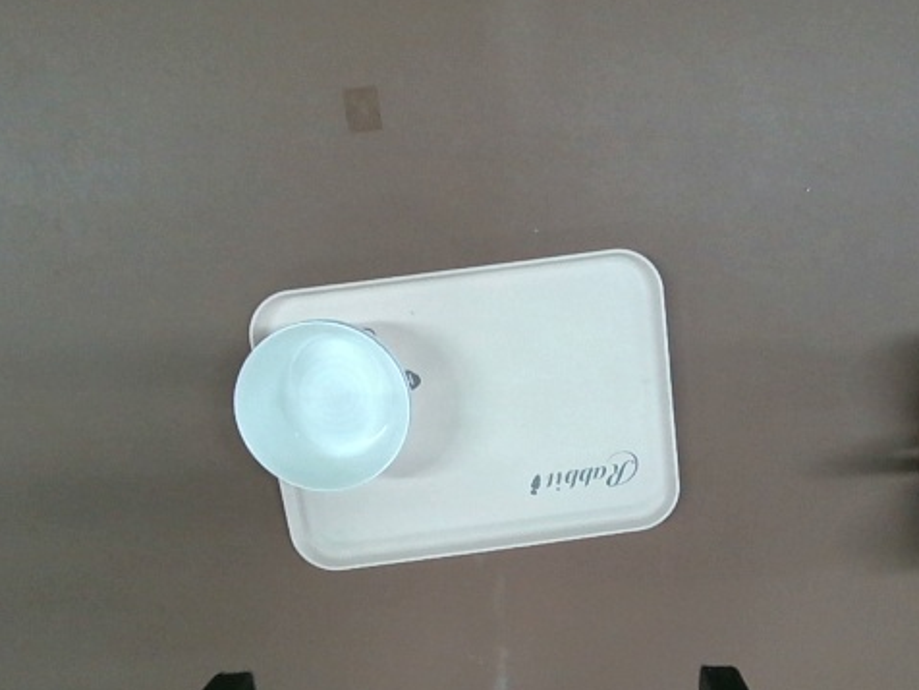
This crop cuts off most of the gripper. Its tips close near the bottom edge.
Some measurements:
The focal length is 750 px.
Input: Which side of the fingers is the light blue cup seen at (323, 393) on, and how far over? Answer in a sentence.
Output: Measured left/right from the fingertips, the light blue cup seen at (323, 393) sits 14.2 cm to the left.
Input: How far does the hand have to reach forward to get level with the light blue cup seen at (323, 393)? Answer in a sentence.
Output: In the gripper's forward direction, the gap from the tips to the light blue cup seen at (323, 393) measures 39.2 cm.
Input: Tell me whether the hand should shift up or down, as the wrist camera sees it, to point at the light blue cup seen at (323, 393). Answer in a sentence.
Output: In the gripper's camera frame, the direction toward the light blue cup seen at (323, 393) is up.
